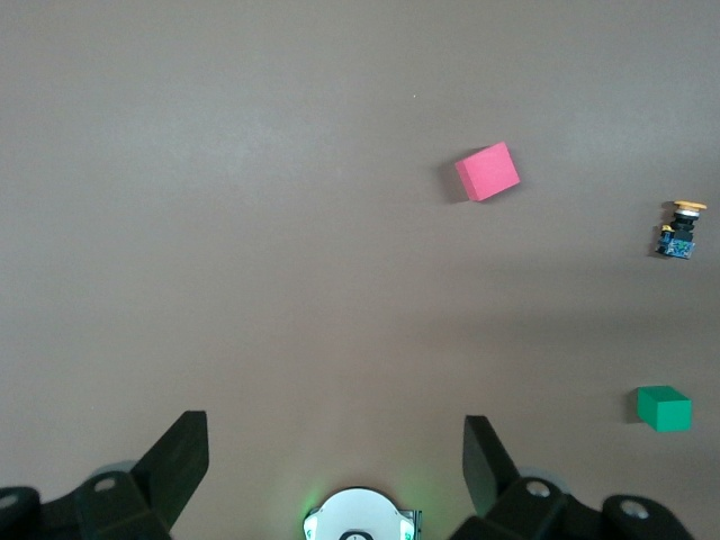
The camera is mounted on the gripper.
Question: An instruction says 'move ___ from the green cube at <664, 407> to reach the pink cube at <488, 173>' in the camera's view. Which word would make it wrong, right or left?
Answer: right

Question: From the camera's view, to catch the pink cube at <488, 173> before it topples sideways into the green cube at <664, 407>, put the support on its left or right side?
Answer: right

